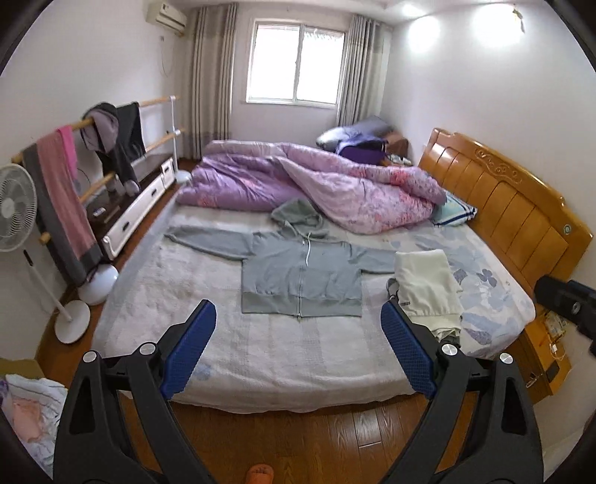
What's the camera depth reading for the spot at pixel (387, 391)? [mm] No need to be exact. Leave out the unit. 613
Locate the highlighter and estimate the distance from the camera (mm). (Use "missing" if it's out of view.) missing
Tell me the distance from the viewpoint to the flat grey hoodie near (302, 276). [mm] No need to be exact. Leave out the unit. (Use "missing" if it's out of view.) 867
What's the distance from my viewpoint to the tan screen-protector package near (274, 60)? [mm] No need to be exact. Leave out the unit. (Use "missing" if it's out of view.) missing
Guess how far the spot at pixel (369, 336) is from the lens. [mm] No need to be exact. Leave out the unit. 677
